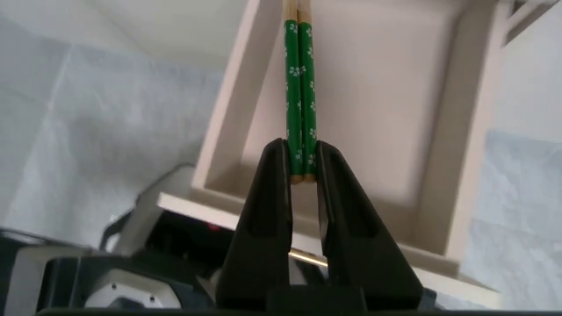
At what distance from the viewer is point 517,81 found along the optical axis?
0.474 metres

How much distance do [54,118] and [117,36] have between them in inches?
20.41

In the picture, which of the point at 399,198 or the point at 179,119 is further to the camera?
the point at 179,119

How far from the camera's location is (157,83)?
1007mm

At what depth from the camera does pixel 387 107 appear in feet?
1.718

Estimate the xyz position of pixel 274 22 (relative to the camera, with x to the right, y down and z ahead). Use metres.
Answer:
(-0.010, -0.242, 0.509)

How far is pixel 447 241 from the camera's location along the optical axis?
354mm

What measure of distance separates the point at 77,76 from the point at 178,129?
1.518 feet

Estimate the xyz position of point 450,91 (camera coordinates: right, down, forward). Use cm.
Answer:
(27.7, -10.8, 46.3)

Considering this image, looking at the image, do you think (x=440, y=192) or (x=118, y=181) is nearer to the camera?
(x=440, y=192)

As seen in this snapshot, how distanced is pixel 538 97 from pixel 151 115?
102.8 cm

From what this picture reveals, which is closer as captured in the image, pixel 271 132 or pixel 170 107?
pixel 271 132

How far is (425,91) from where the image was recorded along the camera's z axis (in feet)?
1.693

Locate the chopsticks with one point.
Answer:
[299, 79]

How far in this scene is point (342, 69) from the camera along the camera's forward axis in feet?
1.744

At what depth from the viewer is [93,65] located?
3.467 ft

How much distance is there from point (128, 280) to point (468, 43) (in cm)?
63.3

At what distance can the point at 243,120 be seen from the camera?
49.8 centimetres
